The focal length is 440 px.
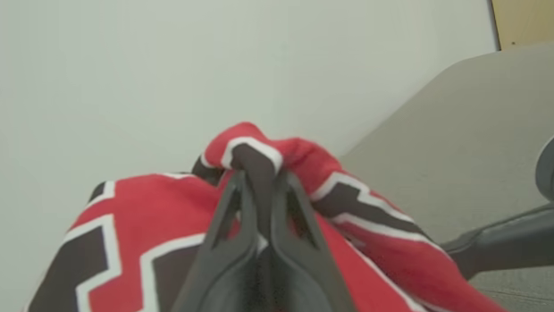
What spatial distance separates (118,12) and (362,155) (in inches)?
19.05

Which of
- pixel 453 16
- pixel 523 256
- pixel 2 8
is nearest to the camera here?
pixel 523 256

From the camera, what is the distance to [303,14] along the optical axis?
2.775 ft

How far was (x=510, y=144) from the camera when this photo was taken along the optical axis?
654mm

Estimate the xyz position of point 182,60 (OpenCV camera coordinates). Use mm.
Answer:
(-142, -144, 660)

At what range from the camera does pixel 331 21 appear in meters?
0.905

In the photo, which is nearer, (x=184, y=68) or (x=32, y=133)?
(x=32, y=133)

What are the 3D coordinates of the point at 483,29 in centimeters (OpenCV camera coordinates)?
(69.7, -42.6, 147.0)

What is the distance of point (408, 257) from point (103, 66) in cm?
55.0

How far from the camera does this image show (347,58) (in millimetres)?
940

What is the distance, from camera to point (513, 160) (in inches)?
23.89

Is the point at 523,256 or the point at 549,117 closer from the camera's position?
the point at 523,256

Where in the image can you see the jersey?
(118, 276)

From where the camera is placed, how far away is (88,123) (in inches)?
22.19

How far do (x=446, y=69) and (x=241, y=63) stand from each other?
69.2 cm

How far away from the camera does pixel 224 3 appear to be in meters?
0.716

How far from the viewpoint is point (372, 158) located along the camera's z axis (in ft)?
2.586

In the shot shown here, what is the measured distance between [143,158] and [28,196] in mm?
153
